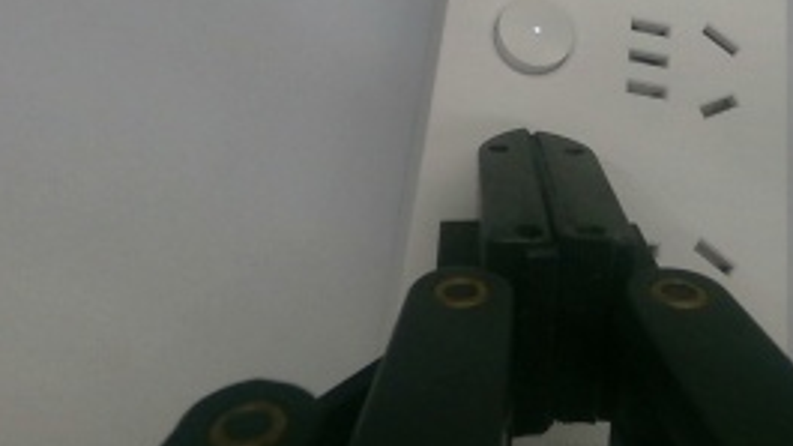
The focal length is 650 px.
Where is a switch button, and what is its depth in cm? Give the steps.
Position in the image: (534, 34)
Edges: (495, 35), (573, 35)
Apparent span = 573 − 495 = 78 px
Real span ≈ 1.5 cm
Depth = focal length × real span / apparent span = 650 × 1.5 / 78 = 12.5 cm
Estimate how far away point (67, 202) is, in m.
0.13
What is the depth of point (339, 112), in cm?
14.3
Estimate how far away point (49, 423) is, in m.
0.12
